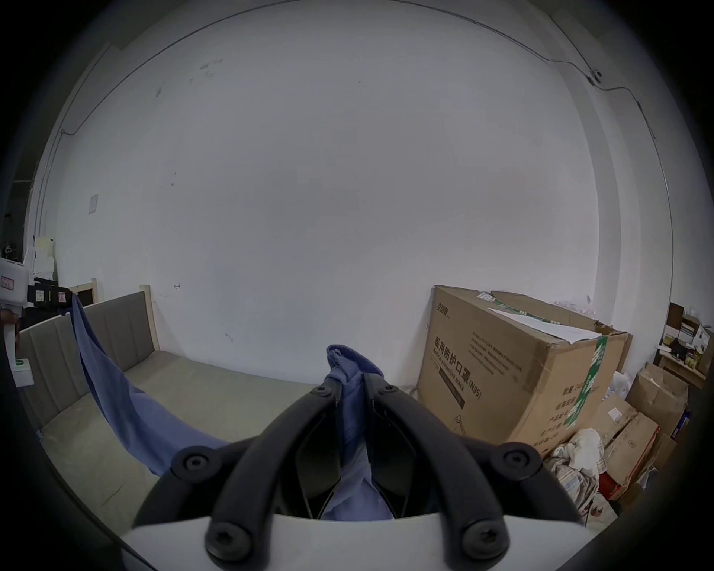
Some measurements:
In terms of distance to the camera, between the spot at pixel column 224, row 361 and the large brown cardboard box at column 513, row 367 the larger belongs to the spot at pixel column 224, row 361.
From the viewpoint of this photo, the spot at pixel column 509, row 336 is 353 millimetres away.
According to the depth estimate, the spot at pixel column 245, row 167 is 758 millimetres from the camera.
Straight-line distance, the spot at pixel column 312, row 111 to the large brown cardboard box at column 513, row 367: 1148 millimetres.
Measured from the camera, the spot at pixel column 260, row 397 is 738 millimetres away.
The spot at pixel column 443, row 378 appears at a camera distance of 624 millimetres.
